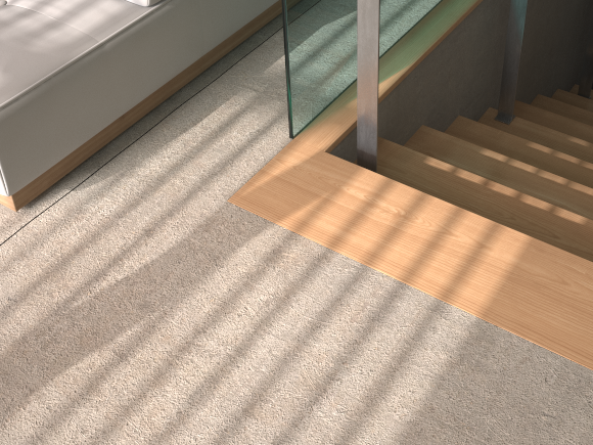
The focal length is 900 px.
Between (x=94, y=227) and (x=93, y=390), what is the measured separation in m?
0.52

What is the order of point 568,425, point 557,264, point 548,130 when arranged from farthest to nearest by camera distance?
1. point 548,130
2. point 557,264
3. point 568,425

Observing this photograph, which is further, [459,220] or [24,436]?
[459,220]

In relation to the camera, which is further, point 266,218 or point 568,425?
point 266,218

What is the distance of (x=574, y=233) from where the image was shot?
2.64 m

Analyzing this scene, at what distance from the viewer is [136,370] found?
85.4 inches

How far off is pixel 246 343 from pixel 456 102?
168cm

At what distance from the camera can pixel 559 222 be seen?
2.67m

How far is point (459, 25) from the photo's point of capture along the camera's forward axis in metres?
3.23

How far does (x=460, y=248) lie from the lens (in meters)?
2.39

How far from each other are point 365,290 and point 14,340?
843 mm

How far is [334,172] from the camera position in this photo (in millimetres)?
2625

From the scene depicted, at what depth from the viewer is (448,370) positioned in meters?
2.12

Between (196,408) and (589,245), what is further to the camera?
(589,245)

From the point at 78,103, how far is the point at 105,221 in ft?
1.08

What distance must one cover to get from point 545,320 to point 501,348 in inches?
5.6

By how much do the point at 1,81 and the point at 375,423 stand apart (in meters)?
1.27

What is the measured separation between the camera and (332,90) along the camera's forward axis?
9.30ft

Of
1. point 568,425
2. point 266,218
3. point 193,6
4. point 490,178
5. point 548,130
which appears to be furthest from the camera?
point 548,130

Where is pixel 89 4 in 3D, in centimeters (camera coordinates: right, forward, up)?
(-60, 260, 63)

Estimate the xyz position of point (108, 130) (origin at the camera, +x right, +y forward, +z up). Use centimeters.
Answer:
(-56, 272, 27)

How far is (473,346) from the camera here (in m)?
2.16

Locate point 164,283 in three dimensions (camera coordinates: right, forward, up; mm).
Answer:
(-331, 2353, -150)
